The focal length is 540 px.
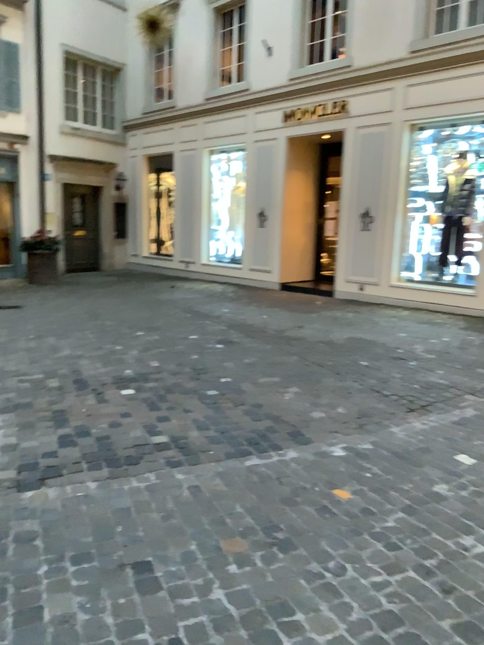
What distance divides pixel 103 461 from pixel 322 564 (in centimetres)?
140

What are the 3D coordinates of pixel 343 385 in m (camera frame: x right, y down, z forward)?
(0.83, 0.57, 4.37)

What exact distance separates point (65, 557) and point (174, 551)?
42 cm

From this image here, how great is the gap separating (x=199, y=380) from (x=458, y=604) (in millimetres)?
2806

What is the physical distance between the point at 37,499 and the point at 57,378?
1898 mm

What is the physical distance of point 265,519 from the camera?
2.39 m

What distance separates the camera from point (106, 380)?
432 cm

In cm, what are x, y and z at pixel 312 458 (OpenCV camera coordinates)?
(40, 81, 305)

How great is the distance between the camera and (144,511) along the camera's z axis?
2.44m

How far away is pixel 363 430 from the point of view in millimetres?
3469

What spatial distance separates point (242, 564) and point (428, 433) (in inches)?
71.9

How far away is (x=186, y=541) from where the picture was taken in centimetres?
220

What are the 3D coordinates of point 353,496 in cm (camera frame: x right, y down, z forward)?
(54, 88, 261)

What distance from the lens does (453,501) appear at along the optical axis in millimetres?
2557

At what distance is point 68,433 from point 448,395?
111 inches

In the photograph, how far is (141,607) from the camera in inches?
71.7

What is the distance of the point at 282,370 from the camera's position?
4.70 meters

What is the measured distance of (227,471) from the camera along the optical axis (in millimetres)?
2871
